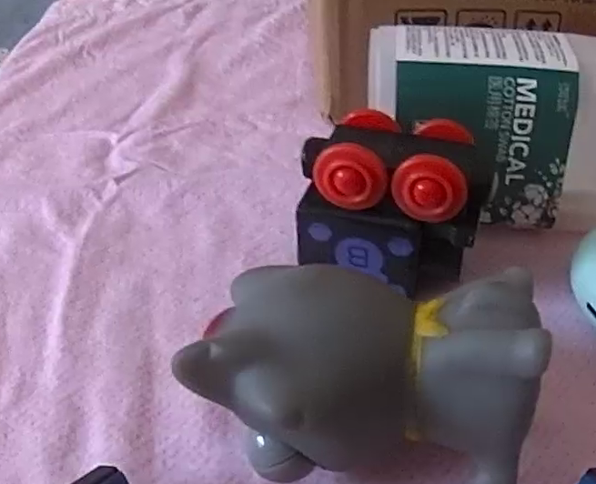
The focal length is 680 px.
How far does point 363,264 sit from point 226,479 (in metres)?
0.074

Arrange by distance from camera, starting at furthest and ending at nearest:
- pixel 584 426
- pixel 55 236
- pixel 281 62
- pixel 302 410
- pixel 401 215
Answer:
1. pixel 281 62
2. pixel 55 236
3. pixel 401 215
4. pixel 584 426
5. pixel 302 410

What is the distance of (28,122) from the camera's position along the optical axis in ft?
1.020

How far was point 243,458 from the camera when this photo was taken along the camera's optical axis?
0.522 feet

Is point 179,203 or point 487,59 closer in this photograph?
point 487,59

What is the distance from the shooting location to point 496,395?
12.6cm

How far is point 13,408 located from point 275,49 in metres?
0.244

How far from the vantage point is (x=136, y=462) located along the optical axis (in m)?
0.160

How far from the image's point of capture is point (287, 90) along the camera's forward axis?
1.047 feet

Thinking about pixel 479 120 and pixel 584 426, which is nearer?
pixel 584 426

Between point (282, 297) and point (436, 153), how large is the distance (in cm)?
6.6

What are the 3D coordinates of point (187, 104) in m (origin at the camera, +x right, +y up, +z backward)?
(-0.052, 0.065, -0.310)

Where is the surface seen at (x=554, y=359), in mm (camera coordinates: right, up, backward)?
(72, -32, -178)

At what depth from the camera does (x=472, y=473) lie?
0.456 ft

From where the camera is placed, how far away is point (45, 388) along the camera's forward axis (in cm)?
18.0

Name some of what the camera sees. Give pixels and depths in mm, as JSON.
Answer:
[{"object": "pink cloth", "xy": [44, 248], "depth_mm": 232}, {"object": "gray toy animal", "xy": [371, 377], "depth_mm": 130}]

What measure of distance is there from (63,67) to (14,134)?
7.8 cm

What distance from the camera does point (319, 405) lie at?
0.127 metres
